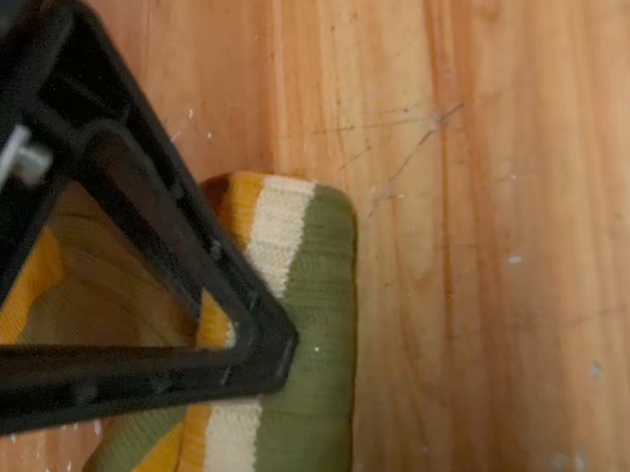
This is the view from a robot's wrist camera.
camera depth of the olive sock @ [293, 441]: 10 centimetres
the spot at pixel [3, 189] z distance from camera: 7 centimetres
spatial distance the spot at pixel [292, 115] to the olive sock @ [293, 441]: 9 centimetres
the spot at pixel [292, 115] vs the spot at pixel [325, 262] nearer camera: the spot at pixel [325, 262]
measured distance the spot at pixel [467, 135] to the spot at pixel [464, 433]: 7 centimetres
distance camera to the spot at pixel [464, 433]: 10 centimetres
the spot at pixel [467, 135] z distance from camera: 11 centimetres
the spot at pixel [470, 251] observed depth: 11 centimetres
